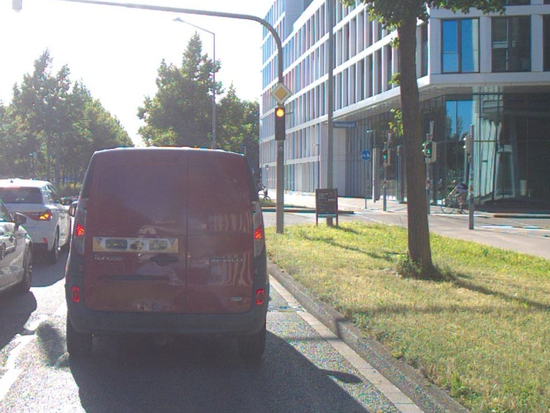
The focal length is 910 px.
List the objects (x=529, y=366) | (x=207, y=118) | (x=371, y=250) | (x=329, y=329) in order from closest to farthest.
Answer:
(x=529, y=366) < (x=329, y=329) < (x=371, y=250) < (x=207, y=118)

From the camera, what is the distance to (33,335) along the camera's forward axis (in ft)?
28.8

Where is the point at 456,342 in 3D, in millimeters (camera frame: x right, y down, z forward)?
(1558, 1116, 8069)

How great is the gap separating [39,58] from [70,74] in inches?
116

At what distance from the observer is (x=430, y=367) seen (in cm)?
716

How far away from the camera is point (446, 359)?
722 cm

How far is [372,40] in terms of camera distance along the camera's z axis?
63.3 metres

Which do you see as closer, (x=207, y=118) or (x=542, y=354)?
(x=542, y=354)

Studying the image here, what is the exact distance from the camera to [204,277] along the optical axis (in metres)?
7.47

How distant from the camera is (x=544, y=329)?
29.6 ft

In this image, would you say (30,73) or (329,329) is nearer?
(329,329)

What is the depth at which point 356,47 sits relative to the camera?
71.3 meters

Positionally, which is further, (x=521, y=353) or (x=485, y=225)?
(x=485, y=225)

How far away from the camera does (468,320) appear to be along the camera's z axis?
935 centimetres

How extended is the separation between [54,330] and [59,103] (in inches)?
2347

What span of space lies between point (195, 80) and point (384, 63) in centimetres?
1653

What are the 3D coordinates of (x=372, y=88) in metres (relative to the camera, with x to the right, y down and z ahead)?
(6.71, -7.80, 63.43)

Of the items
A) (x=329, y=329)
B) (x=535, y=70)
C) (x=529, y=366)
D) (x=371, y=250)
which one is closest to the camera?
(x=529, y=366)

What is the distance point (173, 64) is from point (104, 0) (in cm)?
4661

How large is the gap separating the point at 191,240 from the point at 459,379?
7.68 ft

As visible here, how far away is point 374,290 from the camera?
38.2ft

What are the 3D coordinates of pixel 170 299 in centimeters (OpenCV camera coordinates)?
(-86, 72, 743)

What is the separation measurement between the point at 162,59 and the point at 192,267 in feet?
206
